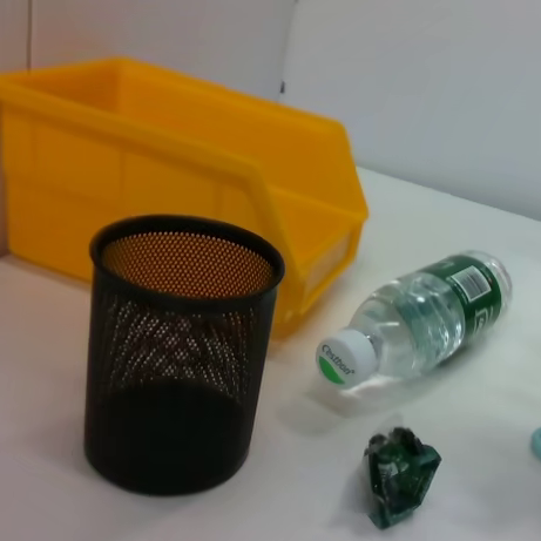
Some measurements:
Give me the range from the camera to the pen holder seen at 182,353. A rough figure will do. 12in
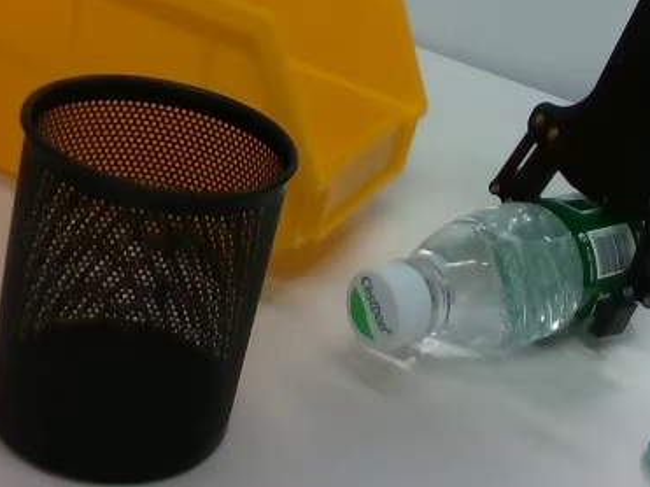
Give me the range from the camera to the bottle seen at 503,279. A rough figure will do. 17in
